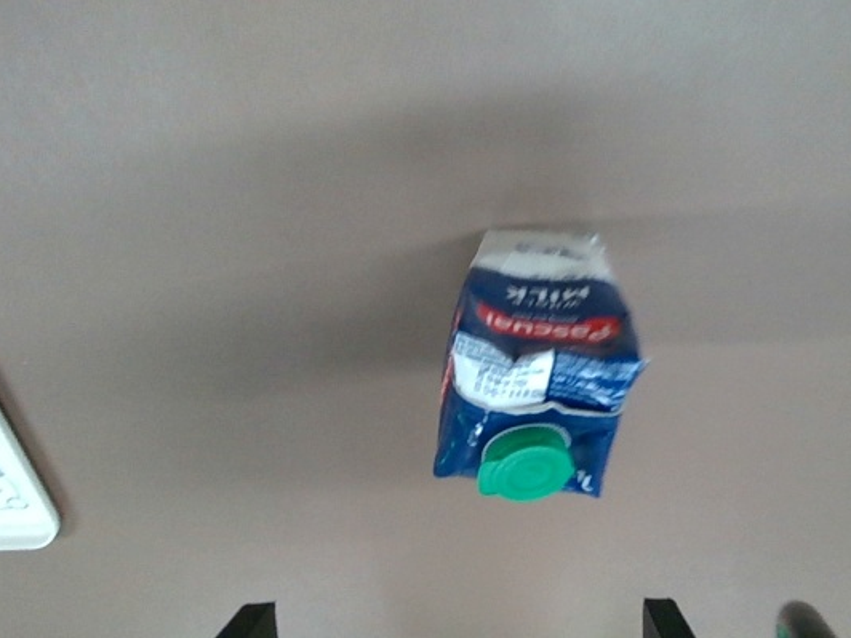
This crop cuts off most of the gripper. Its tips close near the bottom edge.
- Work out how far left or right the milk at (x=531, y=379) is from the claw.
A: right: 0.8 inches B: left: 0.8 inches
- A
- Along the direction of approach, how far does the milk at (x=531, y=379) lie ahead of the tips?
A: 2.0 inches B: 16.2 inches C: 4.0 inches D: 8.0 inches
- A
- From the hand camera, give the milk at (x=531, y=379)'s vertical offset from the gripper centerline.
A: up: 2.2 inches B: down: 2.2 inches
- A
